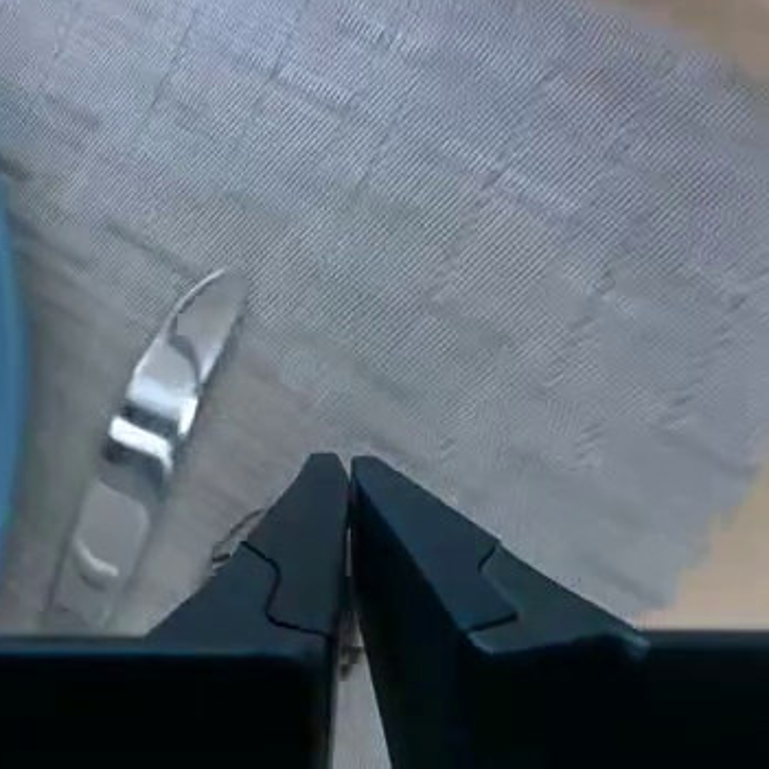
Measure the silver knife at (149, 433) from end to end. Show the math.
Actual span ~ 9.5 cm
Opposite edges: (75, 619), (213, 273)
Span in pixels = sqrt((213 - 75)**2 + (619 - 273)**2) = 373 px
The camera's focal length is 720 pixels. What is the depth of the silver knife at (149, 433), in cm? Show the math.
Depth = focal length * actual span / span in pixels = 720 * 9.5 / 373 = 18.3 cm
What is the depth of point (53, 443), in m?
0.182
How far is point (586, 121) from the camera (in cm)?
14.7
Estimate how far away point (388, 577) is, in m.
0.079
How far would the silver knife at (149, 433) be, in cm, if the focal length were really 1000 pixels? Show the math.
Depth = focal length * actual span / span in pixels = 1000 * 9.5 / 373 = 25.5 cm
